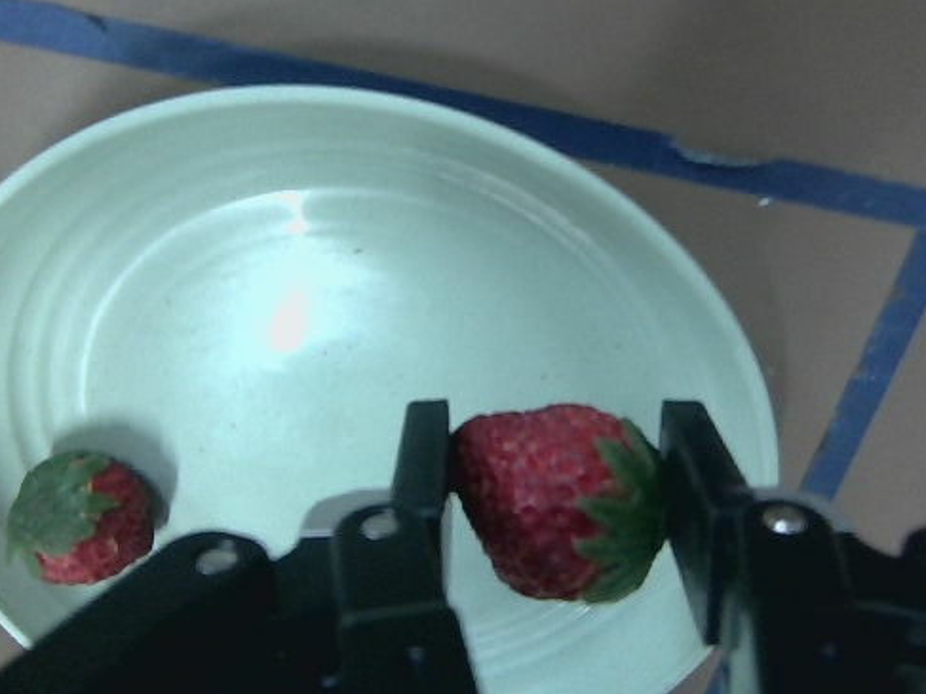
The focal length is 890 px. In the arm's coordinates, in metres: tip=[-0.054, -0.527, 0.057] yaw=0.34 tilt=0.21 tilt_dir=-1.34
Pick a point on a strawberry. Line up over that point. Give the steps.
Strawberry: pixel (558, 502)
Spot straight below the gripper: (558, 452)
Offset right in the image ≈ -0.001 m
Offset up in the image ≈ 0.010 m (measured parallel to the ground, though from here the point appears below the landing spot)
Image right, in the arm's axes = (cos(yaw), sin(yaw)) = (cos(0.34), sin(0.34)) = (0.943, 0.333)
Image up, in the arm's axes = (-sin(yaw), cos(yaw)) = (-0.333, 0.943)
Move = offset right × image right + offset up × image up = -0.001 × (0.943, 0.333) + 0.010 × (-0.333, 0.943) = (-0.004, 0.009) m
Target = tip + move = (-0.054, -0.527) + (-0.004, 0.009) = (-0.058, -0.518) m
Distance to move = √((-0.004)² + 0.009²) = 0.010 m
Lined up already (within 0.02 m)? 0.010 < 0.02, so yes
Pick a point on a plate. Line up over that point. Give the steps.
Plate: pixel (347, 337)
Spot straight below the gripper: (558, 452)
Offset right in the image ≈ -0.048 m
Offset up in the image ≈ -0.005 m (measured parallel to the ground, though from here the point appears above the landing spot)
Image right, in the arm's axes = (cos(yaw), sin(yaw)) = (cos(0.34), sin(0.34)) = (0.943, 0.333)
Image up, in the arm's axes = (-sin(yaw), cos(yaw)) = (-0.333, 0.943)
Move = offset right × image right + offset up × image up = -0.048 × (0.943, 0.333) + (-0.005) × (-0.333, 0.943) = (-0.044, -0.021) m
Target = tip + move = (-0.054, -0.527) + (-0.044, -0.021) = (-0.098, -0.548) m
Distance to move = √((-0.044)² + (-0.021)²) = 0.049 m
Lined up already (within 0.02 m)? 0.049 ≥ 0.02, so no
